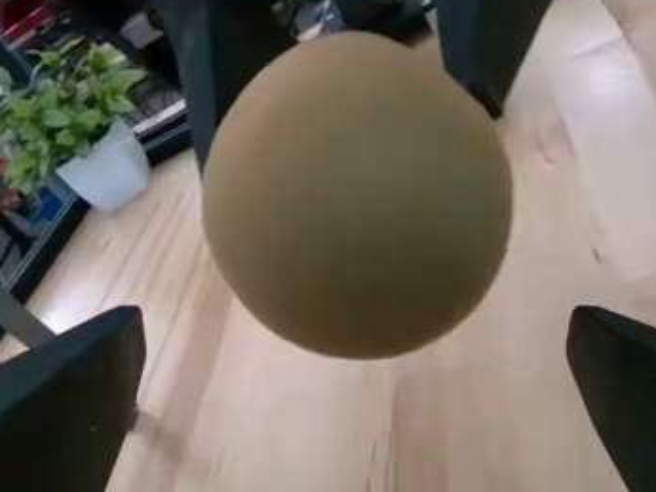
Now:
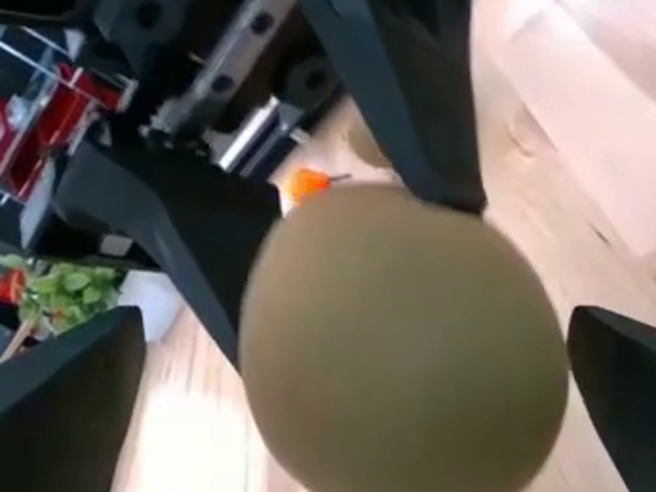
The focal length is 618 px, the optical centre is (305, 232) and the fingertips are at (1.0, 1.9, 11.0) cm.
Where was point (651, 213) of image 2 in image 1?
[650, 247]
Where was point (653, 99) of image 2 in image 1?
out of view
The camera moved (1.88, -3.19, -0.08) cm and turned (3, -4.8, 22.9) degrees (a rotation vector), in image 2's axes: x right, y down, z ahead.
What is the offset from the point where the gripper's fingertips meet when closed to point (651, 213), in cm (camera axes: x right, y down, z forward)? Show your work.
Match in image 1: (650, 247)
Lens distortion: small
Without the rotation = (650, 247) rotated by (-3, 4.8, -22.9) degrees = (702, 127)
Shift in y = 127 - 213 = -86 px
Pixels from centre = 127 - 232 = -105 px
Depth = (focal length · move down - pixels from centre · move ahead) / shift = (618 · (-3.19) - (-105) · (-0.08)) / (-86) = (-1971.42 - 8.4) / (-86) = -1979.82 / (-86) = 23.0 cm
Right of the camera = (x - centre x) · depth / focal length = (651 - 305) · 23.0 / 618 = 12.9 cm
Down from the camera = (y - centre y) · depth / focal length = (213 - 232) · 23.0 / 618 = -0.7 cm
From the fingertips = (right, down, depth) - fingertips = (12.9, -0.7, 23.0) - (1.0, 1.9, 11.0) = (11.9, -2.6, 12.0) cm
Between the fingers? no
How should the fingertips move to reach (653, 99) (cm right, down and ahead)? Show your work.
Match in image 1: out of view, so can't triangulate
Depth ≈ 25.3 cm
Right of the camera ≈ 14.4 cm
Down from the camera ≈ -5.5 cm
From the fingertips = (right, down, depth) - fingertips = (14.4, -5.5, 25.3) - (1.0, 1.9, 11.0) = (13.4, -7.4, 14.3) cm
Between the fingers? no
